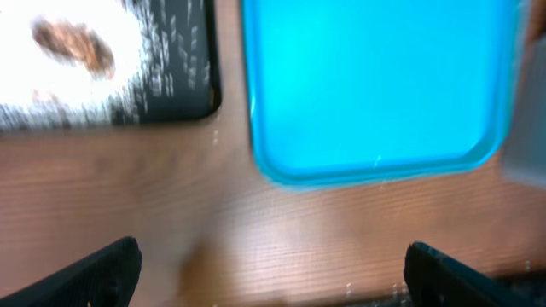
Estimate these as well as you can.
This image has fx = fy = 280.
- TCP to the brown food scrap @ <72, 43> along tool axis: 19 centimeters.
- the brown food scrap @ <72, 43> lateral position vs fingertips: 18 centimeters to the left.
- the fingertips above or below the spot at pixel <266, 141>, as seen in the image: Below.
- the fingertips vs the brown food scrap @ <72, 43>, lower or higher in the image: Lower.
